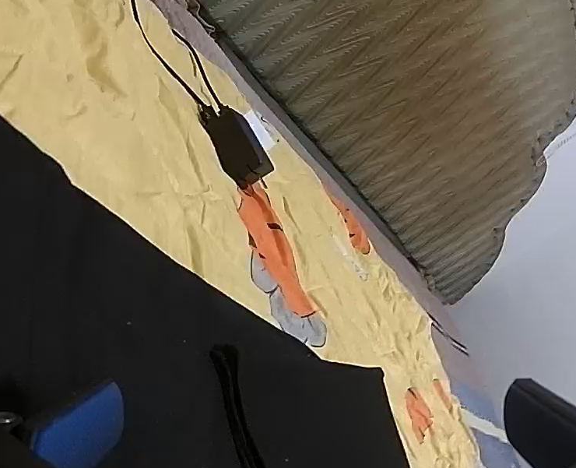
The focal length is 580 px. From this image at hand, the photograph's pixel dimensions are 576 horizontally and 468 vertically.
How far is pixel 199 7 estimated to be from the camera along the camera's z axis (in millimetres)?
1009

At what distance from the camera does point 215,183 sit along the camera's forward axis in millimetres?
459

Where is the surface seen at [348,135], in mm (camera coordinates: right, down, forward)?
(146, -241, 1397)

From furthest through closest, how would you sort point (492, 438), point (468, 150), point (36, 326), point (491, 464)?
point (468, 150)
point (492, 438)
point (491, 464)
point (36, 326)

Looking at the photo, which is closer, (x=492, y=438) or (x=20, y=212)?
(x=20, y=212)

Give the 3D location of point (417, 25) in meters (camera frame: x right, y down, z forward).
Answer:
(0.282, -0.461, 1.200)

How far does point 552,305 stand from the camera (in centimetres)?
221.0

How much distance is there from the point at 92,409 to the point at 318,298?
421 mm

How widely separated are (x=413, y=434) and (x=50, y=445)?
0.525 m

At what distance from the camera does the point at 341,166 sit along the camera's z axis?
1477 millimetres

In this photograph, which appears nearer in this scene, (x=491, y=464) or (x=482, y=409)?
(x=491, y=464)

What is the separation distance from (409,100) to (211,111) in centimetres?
91.5

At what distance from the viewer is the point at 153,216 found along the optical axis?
0.328m

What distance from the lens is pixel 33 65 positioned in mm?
287

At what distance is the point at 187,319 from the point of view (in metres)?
0.279

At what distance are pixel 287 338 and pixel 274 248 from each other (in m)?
0.136

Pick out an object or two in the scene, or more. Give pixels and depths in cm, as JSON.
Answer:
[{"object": "loose strap", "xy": [248, 433], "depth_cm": 27.0}, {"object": "padded headboard", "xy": [370, 21], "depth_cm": 115.6}, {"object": "black charger", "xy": [238, 146], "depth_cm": 53.8}, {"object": "bed", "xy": [82, 77], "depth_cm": 34.0}]

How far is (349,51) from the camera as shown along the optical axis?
119.9cm
